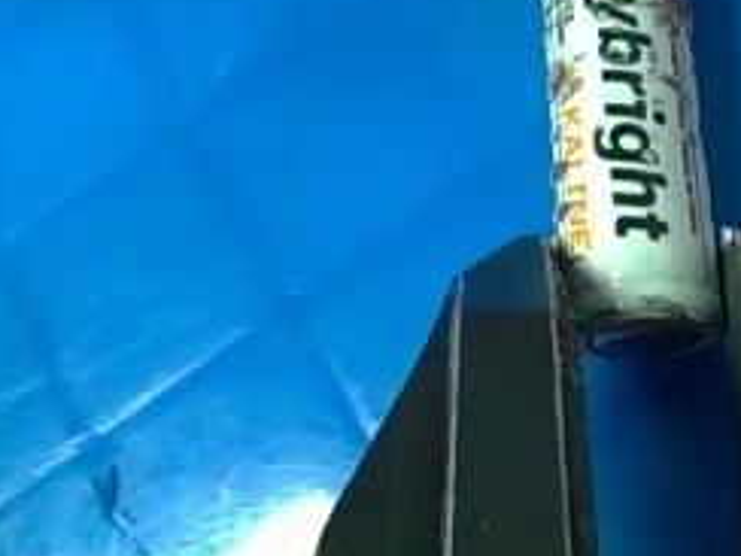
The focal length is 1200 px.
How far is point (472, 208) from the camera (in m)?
0.117
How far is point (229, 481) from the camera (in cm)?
11.4
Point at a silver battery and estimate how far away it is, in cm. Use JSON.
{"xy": [624, 89], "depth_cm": 10.3}
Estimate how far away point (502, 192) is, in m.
0.117
